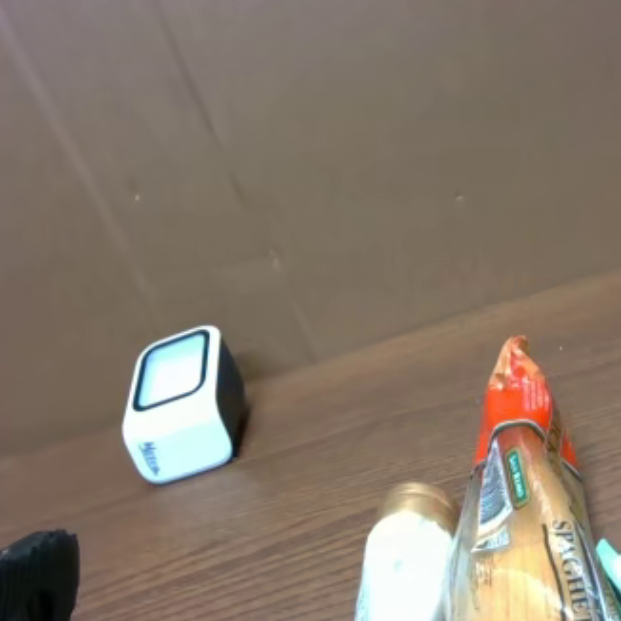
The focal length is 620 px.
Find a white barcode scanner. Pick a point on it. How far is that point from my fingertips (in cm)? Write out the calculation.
Where the fingertips would meet: at (370, 567), depth ≈ 9.5 cm
White barcode scanner: at (183, 412), depth ≈ 52.4 cm
Ahead = object depth − fingertip depth = 52.4 − 9.5 = 42.9 cm
Right of the fingertips ≈ -15.9 cm
Down from the fingertips ≈ 2.6 cm
Straight-line distance = √(ahead² + right² + down²) = √(42.9² + (-15.9)² + 2.6²) = 45.8 cm
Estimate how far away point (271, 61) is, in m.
0.552
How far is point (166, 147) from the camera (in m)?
0.593
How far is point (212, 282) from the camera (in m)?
0.651
